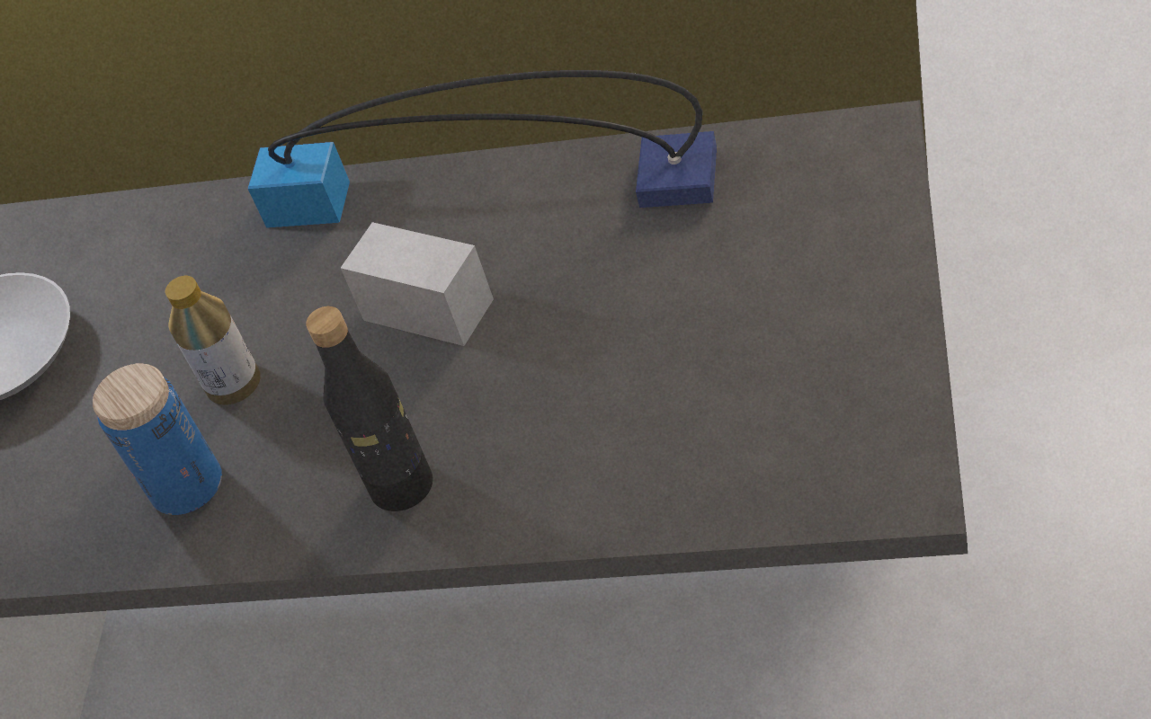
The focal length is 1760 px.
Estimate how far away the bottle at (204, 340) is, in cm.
164.3
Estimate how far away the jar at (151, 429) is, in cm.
168.3
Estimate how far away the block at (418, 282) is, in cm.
169.1
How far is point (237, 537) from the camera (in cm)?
160.9
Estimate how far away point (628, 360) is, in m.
1.65
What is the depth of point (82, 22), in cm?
212.4
